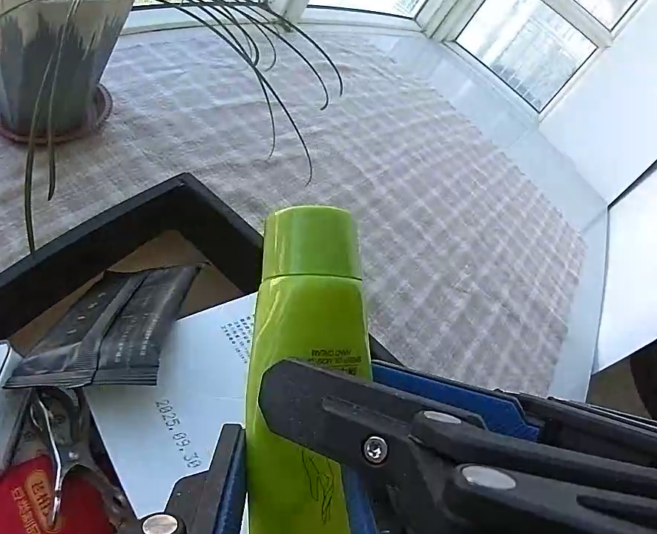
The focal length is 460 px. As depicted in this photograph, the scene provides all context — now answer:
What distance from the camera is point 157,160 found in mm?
400

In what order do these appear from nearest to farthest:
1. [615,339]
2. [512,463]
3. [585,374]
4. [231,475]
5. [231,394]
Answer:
[512,463] < [231,475] < [231,394] < [585,374] < [615,339]

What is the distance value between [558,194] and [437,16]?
0.701 metres

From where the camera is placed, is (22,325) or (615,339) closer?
(22,325)

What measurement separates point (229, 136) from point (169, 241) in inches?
6.87

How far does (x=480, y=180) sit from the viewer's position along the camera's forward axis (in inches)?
28.60

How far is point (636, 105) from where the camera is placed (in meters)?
1.049

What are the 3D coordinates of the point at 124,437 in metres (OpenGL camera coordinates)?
(-0.092, -0.076, -0.180)

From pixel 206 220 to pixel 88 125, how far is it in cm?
17.1

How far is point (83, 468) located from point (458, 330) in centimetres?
37.7

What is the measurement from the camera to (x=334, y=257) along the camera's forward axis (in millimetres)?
122

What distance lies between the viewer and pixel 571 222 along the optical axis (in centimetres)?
87.7

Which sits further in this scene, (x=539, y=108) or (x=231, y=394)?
(x=539, y=108)

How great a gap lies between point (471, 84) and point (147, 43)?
35.58 inches

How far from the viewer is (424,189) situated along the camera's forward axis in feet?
1.968

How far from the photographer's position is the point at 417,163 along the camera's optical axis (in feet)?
2.099

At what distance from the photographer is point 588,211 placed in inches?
40.29

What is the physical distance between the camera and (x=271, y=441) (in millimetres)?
108

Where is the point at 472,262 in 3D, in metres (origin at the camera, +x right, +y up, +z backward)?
(0.180, 0.009, -0.551)

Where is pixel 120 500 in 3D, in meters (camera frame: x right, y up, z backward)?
(-0.097, -0.108, -0.176)

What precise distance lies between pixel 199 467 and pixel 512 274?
1.699 ft

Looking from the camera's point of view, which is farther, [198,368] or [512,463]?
[198,368]

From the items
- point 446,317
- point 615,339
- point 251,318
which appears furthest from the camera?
point 615,339
